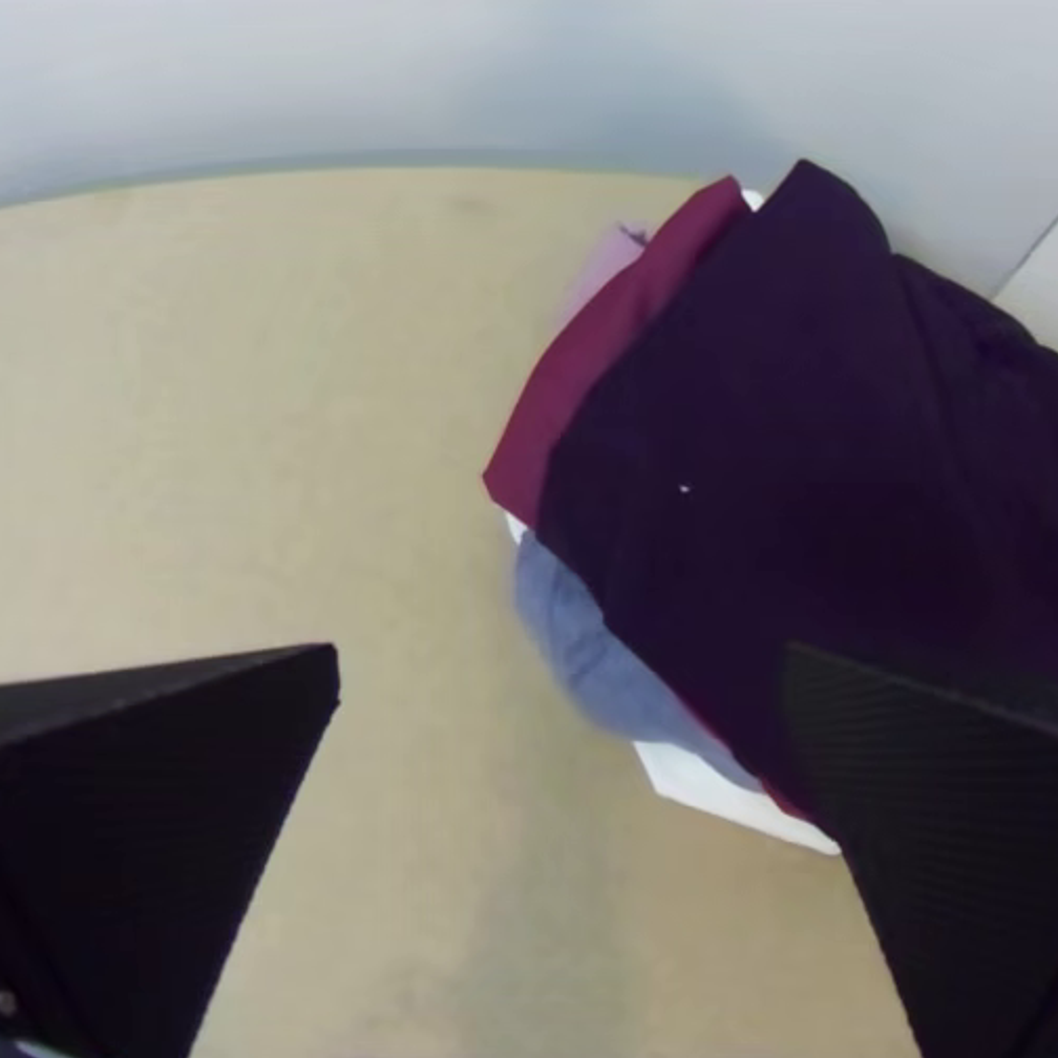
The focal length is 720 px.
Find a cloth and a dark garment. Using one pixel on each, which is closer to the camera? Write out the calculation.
Cloth: pixel (616, 313), depth ~ 28.6 cm
Dark garment: pixel (855, 481), depth ~ 22.7 cm
Depths: 22.7 < 28.6
Closer to the camera: dark garment
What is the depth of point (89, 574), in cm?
36.5
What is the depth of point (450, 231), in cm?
46.6
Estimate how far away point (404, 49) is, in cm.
44.6
